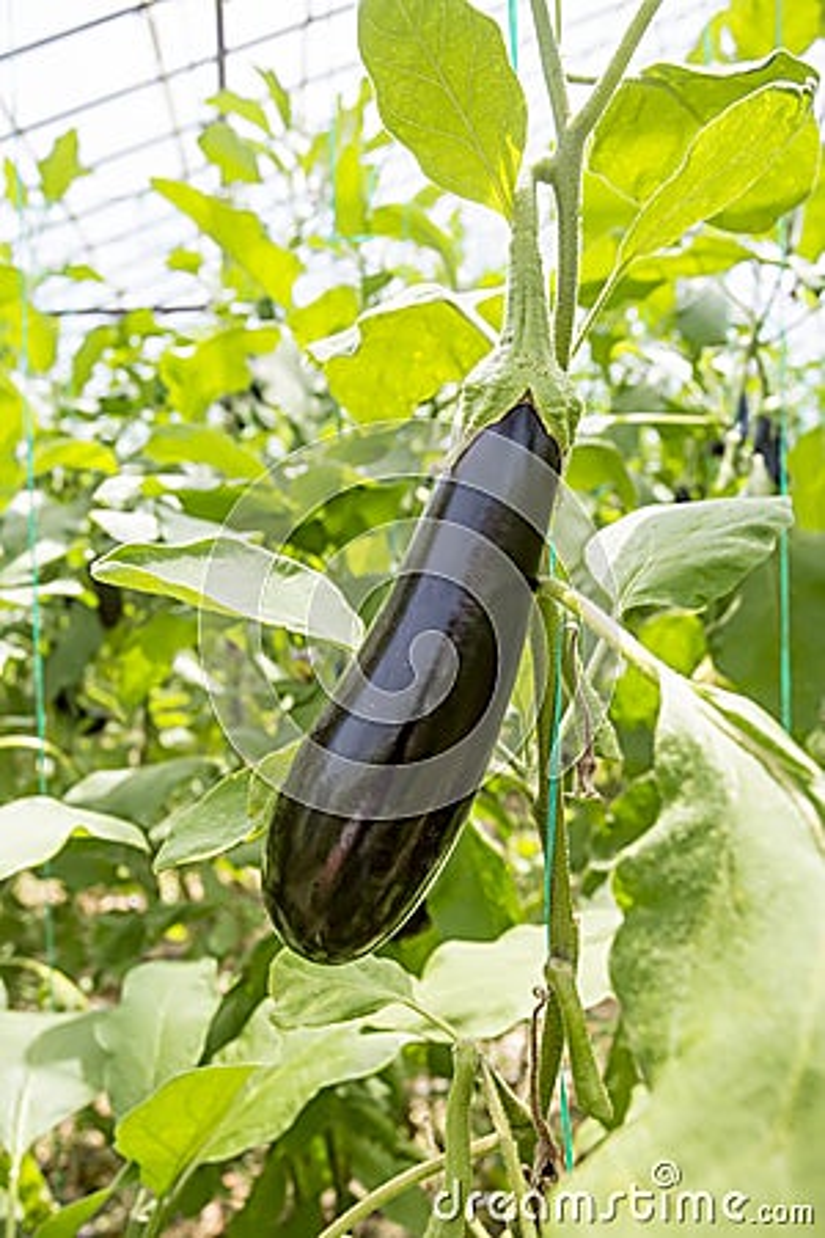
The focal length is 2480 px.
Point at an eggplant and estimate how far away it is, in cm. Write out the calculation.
Pixel: (413, 705)
Endpoints: (309, 958), (534, 414)
Size in the image = √((534 - 309)² + (958 - 414)²) = 589 px
True size ≈ 18.3 cm
Distance from the camera = focal length · true size / size in the image = 2480 · 18.3 / 589 = 77.1 cm
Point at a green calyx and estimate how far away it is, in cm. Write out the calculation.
Pixel: (523, 345)
Endpoints: (526, 185), (562, 452)
Size in the image = √((562 - 526)² + (452 - 185)²) = 269 px
True size ≈ 8.7 cm
Distance from the camera = focal length · true size / size in the image = 2480 · 8.7 / 269 = 80.2 cm
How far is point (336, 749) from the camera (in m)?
0.76
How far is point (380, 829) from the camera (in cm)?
76.4
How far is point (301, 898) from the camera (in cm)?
77.2
